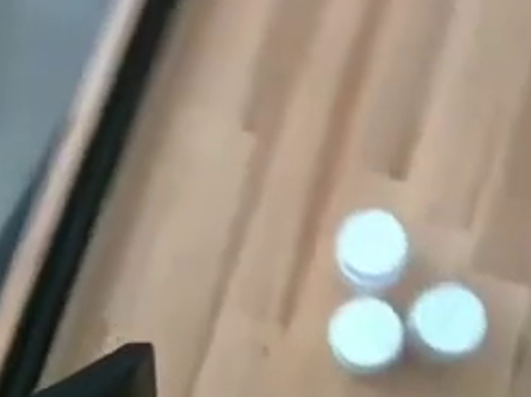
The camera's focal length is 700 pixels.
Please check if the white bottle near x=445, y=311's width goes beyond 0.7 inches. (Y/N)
Y.
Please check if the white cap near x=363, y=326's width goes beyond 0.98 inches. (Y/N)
Y.
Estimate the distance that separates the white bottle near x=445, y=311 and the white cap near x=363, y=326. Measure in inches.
1.7
